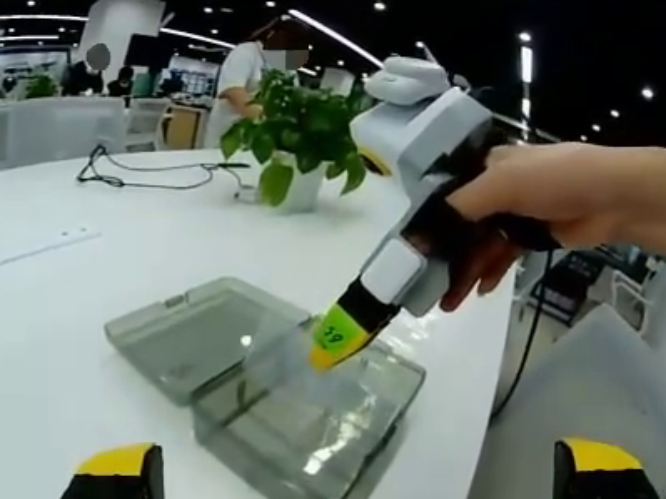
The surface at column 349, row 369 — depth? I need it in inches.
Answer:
12.3in
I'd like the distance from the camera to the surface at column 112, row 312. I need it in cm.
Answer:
30.8cm
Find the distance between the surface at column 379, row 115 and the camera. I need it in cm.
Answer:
19.8cm
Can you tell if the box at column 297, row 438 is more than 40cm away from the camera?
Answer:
no
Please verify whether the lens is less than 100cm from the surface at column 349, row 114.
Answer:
yes
